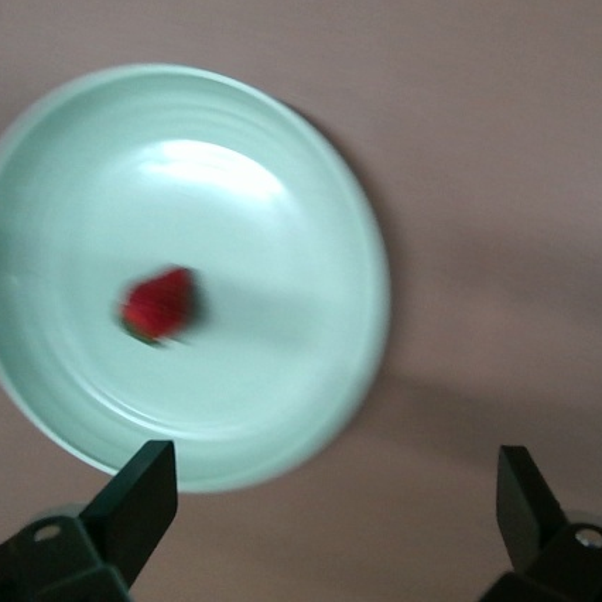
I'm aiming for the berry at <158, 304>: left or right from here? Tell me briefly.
Easy: left.
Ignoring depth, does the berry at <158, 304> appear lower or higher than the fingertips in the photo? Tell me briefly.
The berry at <158, 304> is higher in the photo.
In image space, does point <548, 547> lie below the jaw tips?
Yes.
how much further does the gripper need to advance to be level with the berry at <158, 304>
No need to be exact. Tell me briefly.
87 mm.
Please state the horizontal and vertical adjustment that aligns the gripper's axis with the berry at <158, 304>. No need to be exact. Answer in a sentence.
The gripper should go 86 mm to the left and 39 mm up.
